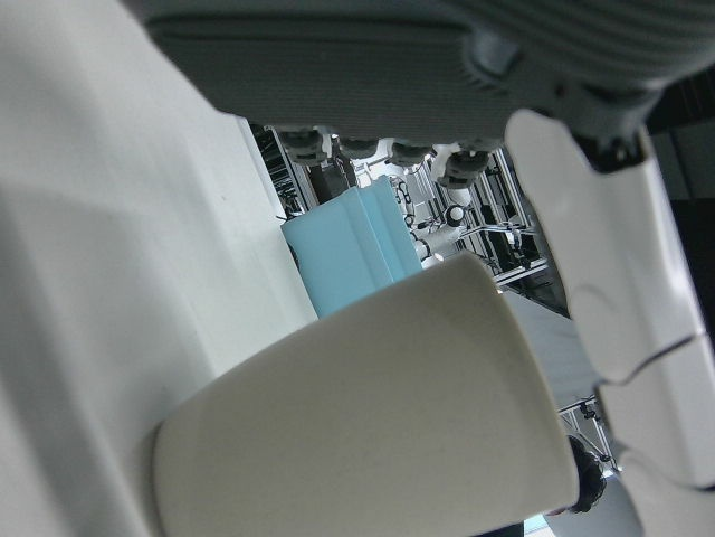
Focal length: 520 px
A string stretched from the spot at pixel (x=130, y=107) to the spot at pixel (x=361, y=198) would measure 12 inches.
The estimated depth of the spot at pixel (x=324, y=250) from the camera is 21 inches.
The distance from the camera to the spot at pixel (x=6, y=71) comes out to 6 inches.
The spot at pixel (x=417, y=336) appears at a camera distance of 5 inches.
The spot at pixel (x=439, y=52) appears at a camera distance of 3 inches.
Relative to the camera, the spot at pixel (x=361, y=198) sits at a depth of 21 inches.
